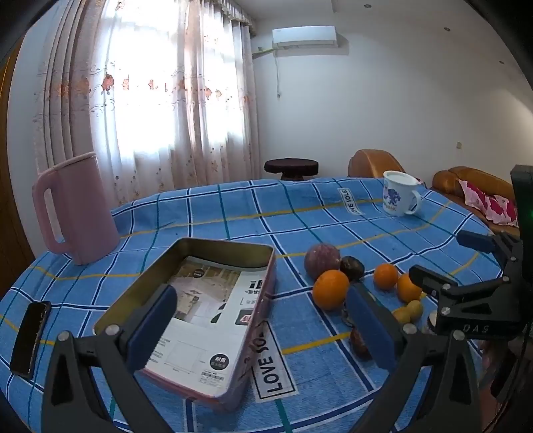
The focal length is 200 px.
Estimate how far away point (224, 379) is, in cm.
14.3
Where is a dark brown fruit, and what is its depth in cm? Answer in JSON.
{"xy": [354, 269], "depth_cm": 24.7}
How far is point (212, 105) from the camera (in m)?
1.529
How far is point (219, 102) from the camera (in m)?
1.628
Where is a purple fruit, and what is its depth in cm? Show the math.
Pixel: (322, 257)
Edges: (304, 267), (338, 250)
Size in the image = sqrt((338 - 304)^2 + (267 - 250)^2) = 38 px
Actual size ≈ 4.9 cm
Distance = focal length * actual size / size in the image = 200 * 4.9 / 38 = 25.8 cm
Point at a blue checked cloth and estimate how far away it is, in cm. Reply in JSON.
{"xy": [289, 217], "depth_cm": 44.0}
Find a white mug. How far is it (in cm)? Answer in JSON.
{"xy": [398, 185], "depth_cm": 39.2}
